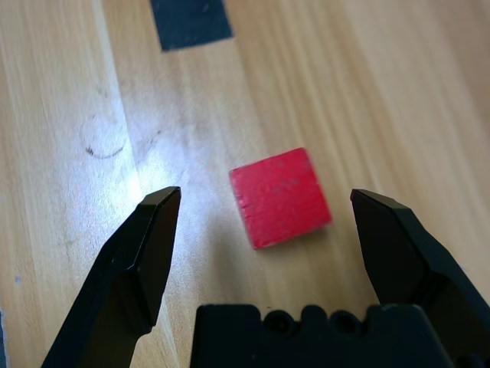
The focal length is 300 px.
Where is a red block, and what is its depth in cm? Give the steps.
Location: (281, 201)
Edge pixels: (266, 159), (293, 236)
Apparent size = √((293 - 266)² + (236 - 159)²) = 82 px
Physical size ≈ 4.0 cm
Depth = focal length · physical size / apparent size = 300 · 4.0 / 82 = 14.6 cm
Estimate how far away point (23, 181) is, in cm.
17.9
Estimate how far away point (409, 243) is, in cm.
8.7
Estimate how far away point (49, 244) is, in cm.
17.2
